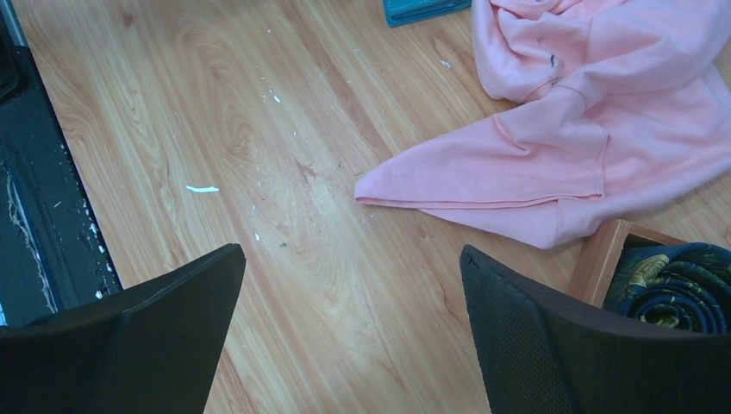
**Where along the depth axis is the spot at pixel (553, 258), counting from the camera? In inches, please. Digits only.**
10.8

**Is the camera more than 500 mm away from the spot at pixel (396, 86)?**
no

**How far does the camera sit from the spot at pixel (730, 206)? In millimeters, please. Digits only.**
259

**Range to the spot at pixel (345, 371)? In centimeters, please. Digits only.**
29.1

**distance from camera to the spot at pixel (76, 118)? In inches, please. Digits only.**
14.9

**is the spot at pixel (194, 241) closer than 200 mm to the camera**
no

